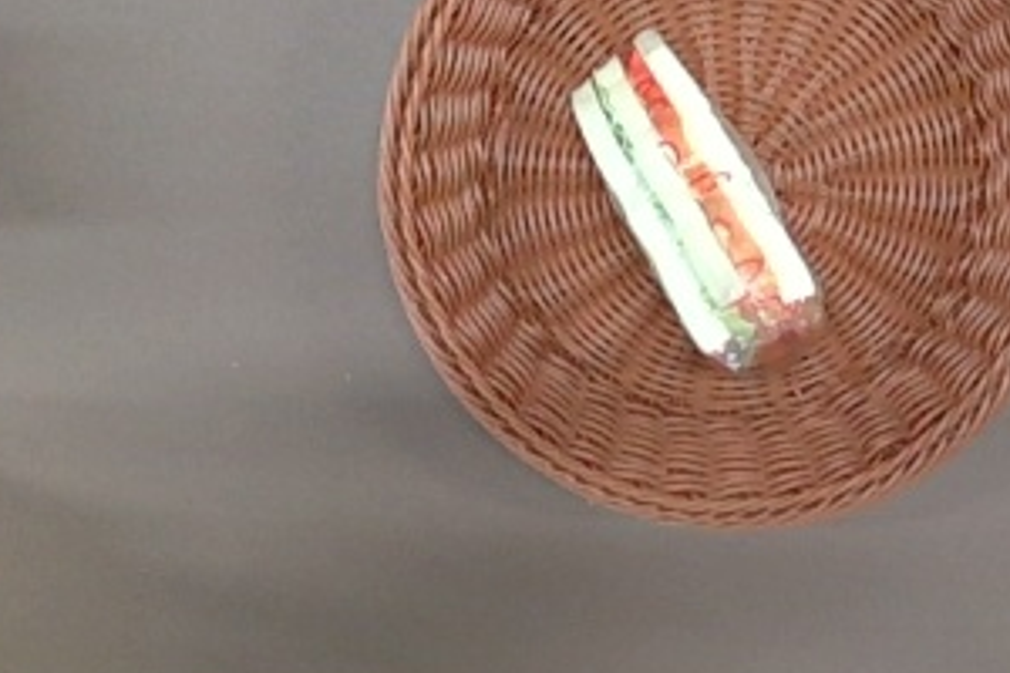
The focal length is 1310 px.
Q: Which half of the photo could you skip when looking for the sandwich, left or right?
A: Left
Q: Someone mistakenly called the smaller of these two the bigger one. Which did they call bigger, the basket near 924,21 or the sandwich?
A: The sandwich
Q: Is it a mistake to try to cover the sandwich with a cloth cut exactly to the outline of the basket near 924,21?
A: No
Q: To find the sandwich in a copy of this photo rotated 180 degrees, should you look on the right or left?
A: Left
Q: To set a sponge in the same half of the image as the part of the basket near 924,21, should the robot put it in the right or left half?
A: Right
